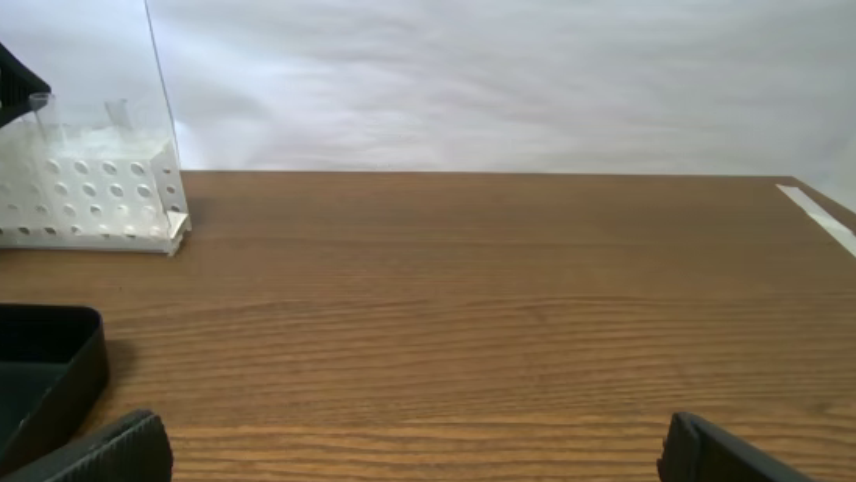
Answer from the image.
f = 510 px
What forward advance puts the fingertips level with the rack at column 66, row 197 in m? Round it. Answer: Moving straight along its axis, the tool tip reaches the level of the rack at column 66, row 197 after 0.30 metres.
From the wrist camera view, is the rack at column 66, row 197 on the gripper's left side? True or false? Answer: True
